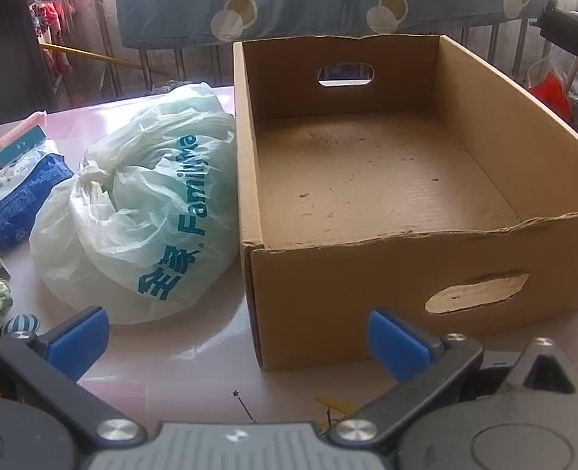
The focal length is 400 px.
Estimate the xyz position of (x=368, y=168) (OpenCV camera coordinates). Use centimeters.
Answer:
(8.9, -7.4, 44.4)

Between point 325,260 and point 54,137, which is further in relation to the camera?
point 54,137

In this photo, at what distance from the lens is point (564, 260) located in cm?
22.4

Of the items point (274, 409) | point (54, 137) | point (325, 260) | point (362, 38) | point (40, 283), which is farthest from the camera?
point (54, 137)

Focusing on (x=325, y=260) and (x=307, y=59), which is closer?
(x=325, y=260)

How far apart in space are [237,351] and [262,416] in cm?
5.5

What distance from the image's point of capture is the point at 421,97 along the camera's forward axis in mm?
535

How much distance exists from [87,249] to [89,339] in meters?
0.195

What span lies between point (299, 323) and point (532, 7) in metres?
1.717

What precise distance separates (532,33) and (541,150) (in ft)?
5.010

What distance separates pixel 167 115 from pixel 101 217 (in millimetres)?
118

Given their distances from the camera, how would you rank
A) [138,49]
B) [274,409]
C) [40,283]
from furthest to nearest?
1. [138,49]
2. [40,283]
3. [274,409]

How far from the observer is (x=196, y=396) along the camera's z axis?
257 millimetres

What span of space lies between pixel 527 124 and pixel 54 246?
0.465 meters

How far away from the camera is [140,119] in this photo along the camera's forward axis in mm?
341

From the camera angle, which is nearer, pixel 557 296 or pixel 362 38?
pixel 557 296

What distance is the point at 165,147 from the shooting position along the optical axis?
0.335 m

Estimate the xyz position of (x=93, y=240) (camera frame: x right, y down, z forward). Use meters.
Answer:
(-0.146, 0.005, 0.279)

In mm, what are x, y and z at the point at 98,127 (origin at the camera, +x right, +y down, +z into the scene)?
(-292, -166, 562)

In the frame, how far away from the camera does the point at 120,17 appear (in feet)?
4.216

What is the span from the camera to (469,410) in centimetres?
6.2

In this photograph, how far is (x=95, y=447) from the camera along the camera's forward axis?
5.2cm

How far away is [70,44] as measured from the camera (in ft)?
4.627
